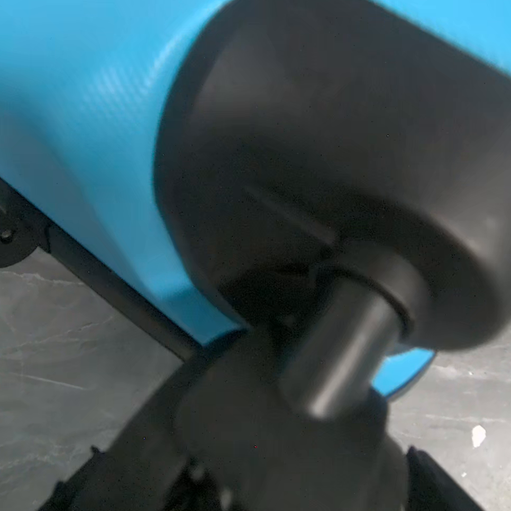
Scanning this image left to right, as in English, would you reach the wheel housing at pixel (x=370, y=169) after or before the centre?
after

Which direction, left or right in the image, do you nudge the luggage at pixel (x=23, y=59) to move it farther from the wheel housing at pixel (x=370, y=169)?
left

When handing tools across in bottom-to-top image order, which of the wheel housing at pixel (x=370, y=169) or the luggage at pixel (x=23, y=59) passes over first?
the wheel housing

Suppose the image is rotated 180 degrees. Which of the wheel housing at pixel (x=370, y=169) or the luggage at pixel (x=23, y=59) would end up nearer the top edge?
the wheel housing

